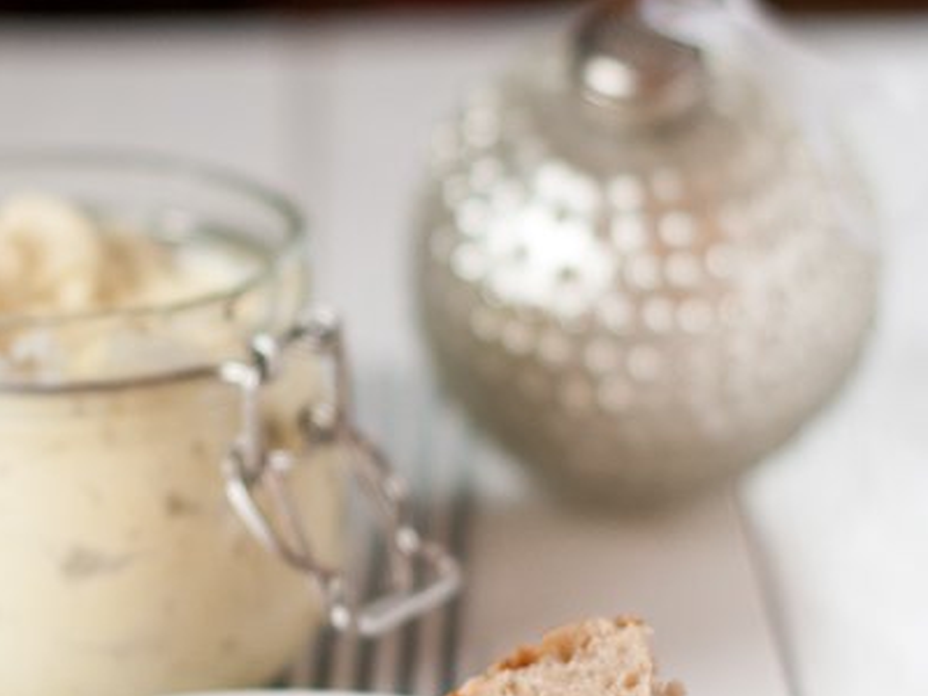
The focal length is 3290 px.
the glass jar at (66, 458) depth value: 0.688 m
the metal clasp on jar at (367, 467)_width: 0.033 m
camera range to the metal clasp on jar at (367, 467): 0.730 m
